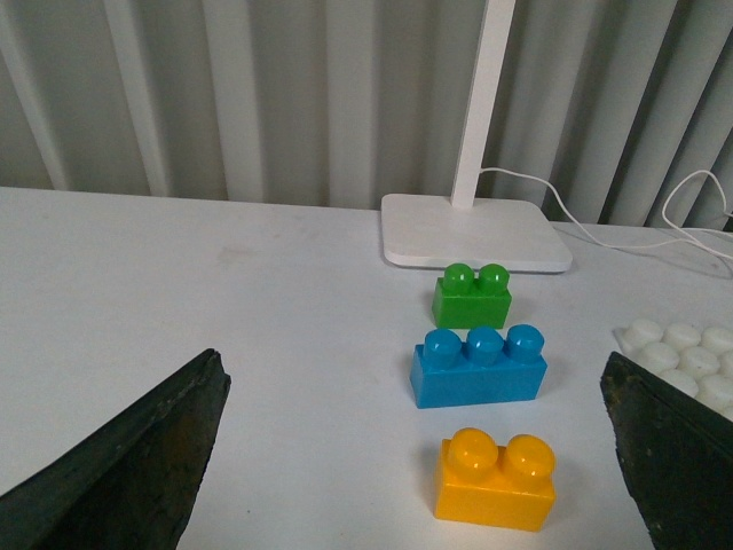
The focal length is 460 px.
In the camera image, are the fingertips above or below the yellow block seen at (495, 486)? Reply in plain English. The fingertips appear above the yellow block seen at (495, 486) in the camera image.
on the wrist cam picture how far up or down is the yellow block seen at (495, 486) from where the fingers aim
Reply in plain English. Go 159 millimetres down.
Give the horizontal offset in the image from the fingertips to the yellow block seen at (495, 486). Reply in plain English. 64 millimetres right, more or less.
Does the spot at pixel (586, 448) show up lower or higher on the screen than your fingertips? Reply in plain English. The spot at pixel (586, 448) is lower in the photo.
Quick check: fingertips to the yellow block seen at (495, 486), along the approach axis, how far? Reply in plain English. Something like 87 millimetres.
